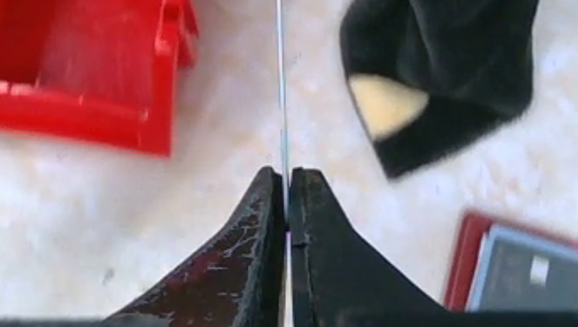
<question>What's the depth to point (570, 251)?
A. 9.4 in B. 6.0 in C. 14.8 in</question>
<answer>C</answer>
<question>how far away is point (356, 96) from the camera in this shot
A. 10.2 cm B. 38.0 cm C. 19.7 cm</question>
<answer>B</answer>
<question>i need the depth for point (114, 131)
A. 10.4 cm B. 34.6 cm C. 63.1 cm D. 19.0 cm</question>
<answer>B</answer>
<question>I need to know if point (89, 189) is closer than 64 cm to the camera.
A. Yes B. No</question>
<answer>A</answer>
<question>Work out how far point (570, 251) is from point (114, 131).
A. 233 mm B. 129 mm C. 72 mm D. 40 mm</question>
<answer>A</answer>
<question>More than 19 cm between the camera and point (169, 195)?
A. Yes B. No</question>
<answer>A</answer>
